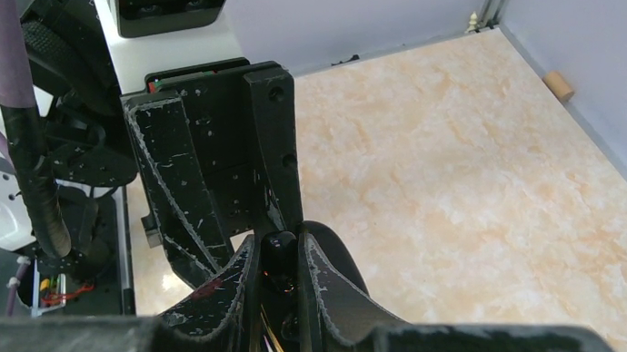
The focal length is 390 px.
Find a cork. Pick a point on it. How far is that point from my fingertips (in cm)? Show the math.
Where the fingertips would meet: at (282, 242), depth: about 14.9 cm
Cork: at (553, 79), depth: about 65.2 cm
Ahead = object depth - fingertip depth = 65.2 - 14.9 = 50.3 cm
Right of the fingertips: about 44.2 cm
Down from the fingertips: about -20.4 cm
Distance = sqrt(ahead^2 + right^2 + down^2) = sqrt(50.3^2 + 44.2^2 + (-20.4)^2) = 70.0 cm
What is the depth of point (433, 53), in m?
0.703
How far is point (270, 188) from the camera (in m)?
0.182
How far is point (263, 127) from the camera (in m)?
0.177
